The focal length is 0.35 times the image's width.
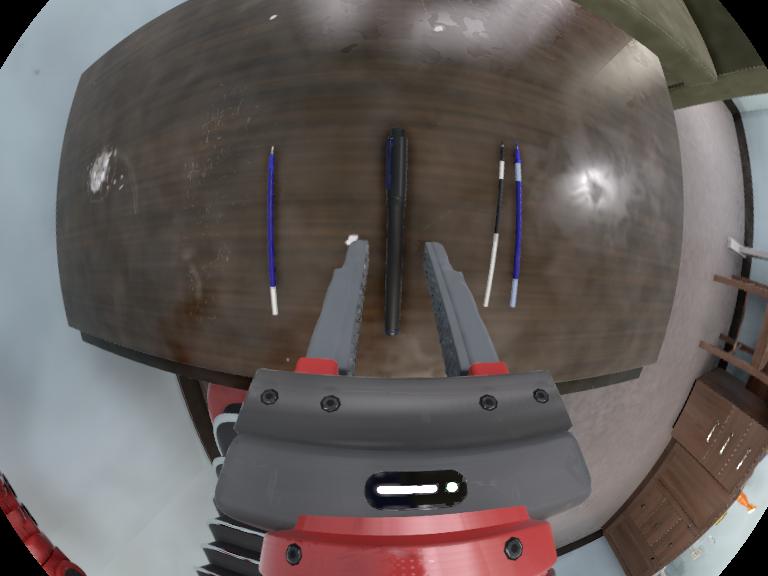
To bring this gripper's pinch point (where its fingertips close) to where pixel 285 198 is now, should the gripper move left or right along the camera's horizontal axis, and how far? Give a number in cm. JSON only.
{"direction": "left", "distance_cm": 7.9}

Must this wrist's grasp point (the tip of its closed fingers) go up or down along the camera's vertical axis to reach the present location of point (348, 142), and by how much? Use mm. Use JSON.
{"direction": "up", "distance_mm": 81}

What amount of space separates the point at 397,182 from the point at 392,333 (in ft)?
0.339

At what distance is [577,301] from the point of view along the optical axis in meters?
0.192

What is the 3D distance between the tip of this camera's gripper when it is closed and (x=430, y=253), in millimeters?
27

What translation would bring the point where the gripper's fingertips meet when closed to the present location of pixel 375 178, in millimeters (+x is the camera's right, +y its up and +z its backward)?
(-14, 54, -7)

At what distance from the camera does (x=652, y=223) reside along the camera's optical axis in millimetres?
173

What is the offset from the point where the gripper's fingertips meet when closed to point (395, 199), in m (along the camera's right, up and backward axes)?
(0.000, 0.035, 0.002)

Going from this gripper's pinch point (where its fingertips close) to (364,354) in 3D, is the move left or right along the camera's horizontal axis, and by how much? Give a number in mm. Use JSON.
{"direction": "left", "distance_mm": 23}

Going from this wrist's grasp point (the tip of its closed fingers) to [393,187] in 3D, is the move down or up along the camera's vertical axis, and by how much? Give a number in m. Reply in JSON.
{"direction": "up", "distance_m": 0.043}

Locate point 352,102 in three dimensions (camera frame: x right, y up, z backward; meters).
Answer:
(-0.023, 0.135, -0.160)

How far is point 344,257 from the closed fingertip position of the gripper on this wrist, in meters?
0.041

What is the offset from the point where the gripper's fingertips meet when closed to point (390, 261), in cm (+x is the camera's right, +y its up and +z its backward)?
(-0.3, -0.4, -0.9)

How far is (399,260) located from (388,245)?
0.040 feet

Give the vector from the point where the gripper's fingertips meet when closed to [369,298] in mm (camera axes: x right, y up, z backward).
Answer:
(-18, -30, -26)

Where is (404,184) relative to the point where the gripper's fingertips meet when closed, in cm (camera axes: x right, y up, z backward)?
(0.6, 4.5, 0.2)

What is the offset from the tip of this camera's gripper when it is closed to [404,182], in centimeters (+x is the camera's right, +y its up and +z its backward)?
(0.6, 4.7, 0.3)

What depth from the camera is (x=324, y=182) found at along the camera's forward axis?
0.571 feet

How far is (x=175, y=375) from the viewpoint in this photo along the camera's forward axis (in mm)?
591
